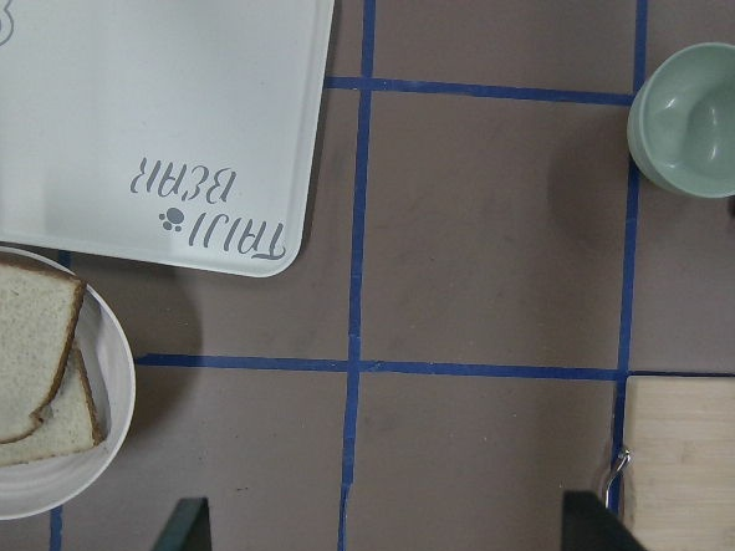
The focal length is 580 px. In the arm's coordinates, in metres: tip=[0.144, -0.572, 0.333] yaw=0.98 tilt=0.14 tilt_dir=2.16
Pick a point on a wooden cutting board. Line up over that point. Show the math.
Wooden cutting board: pixel (678, 498)
Spot straight below the gripper: (334, 376)
Error right in the image ≈ 0.290 m
Error up in the image ≈ -0.110 m
Image right, in the arm's axes = (cos(yaw), sin(yaw)) = (cos(0.98), sin(0.98)) = (0.557, 0.830)
Image up, in the arm's axes = (-sin(yaw), cos(yaw)) = (-0.830, 0.557)
Move = error right * image right + error up * image up = 0.290 * (0.557, 0.830) + (-0.110) * (-0.830, 0.557) = (0.253, 0.179) m
Goal = tip + move = (0.144, -0.572) + (0.253, 0.179) = (0.397, -0.393) m
Length of the move = sqrt(0.253^2 + 0.179^2) = 0.310 m
Lined up before moving (within 0.02 m)? 0.310 >= 0.02, so no
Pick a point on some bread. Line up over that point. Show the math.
Bread: pixel (6, 314)
Spot straight below the gripper: (334, 376)
Error right in the image ≈ -0.230 m
Error up in the image ≈ 0.058 m
Image right, in the arm's axes = (cos(yaw), sin(yaw)) = (cos(0.98), sin(0.98)) = (0.557, 0.830)
Image up, in the arm's axes = (-sin(yaw), cos(yaw)) = (-0.830, 0.557)
Move = error right * image right + error up * image up = -0.230 * (0.557, 0.830) + 0.058 * (-0.830, 0.557) = (-0.176, -0.159) m
Goal = tip + move = (0.144, -0.572) + (-0.176, -0.159) = (-0.032, -0.731) m
Length of the move = sqrt((-0.176)^2 + (-0.159)^2) = 0.237 m
Lined up before moving (within 0.02 m)? 0.237 >= 0.02, so no
